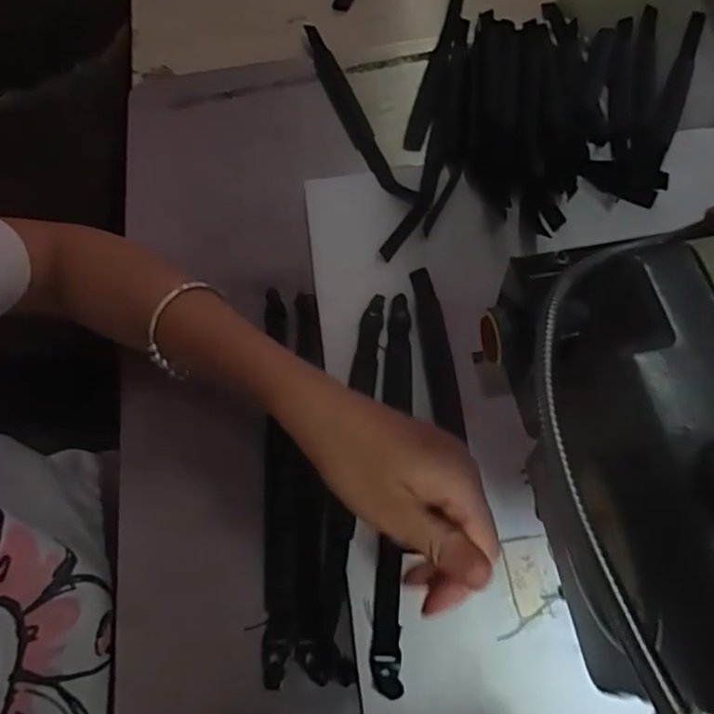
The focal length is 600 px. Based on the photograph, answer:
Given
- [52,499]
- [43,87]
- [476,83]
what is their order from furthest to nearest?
[43,87]
[476,83]
[52,499]

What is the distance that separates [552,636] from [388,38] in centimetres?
50.6

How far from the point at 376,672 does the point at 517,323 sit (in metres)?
0.205

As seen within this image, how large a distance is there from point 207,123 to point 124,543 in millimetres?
341

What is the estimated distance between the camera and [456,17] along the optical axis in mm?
549

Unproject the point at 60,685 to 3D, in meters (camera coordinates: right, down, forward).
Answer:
(-0.156, 0.173, 0.323)

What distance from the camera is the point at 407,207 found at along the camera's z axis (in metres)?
0.440

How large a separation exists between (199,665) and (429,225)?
33.9 cm

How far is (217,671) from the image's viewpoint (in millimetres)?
397

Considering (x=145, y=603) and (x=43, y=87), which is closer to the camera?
(x=145, y=603)

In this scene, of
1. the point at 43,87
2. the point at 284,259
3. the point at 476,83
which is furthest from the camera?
the point at 43,87

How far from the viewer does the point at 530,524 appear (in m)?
0.346

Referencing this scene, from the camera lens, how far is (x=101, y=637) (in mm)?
346

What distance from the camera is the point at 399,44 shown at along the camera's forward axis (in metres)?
0.537

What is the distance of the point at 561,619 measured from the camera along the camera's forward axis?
0.325 m

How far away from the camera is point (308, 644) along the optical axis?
32.7 cm

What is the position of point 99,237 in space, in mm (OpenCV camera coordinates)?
(-159, -74, 369)

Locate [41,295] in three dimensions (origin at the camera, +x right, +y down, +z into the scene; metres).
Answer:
(-0.194, -0.039, 0.370)

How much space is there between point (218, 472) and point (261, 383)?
148 mm

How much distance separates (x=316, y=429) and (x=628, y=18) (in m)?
0.500

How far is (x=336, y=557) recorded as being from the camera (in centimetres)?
34.2

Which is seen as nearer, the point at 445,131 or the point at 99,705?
the point at 99,705

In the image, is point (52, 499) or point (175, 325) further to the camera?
point (52, 499)
